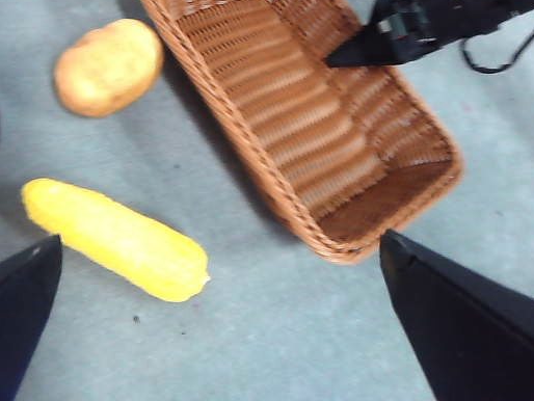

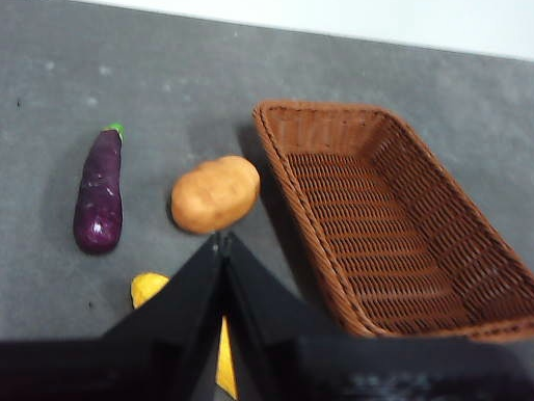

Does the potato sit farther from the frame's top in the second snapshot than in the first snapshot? yes
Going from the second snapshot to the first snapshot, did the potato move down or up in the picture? up
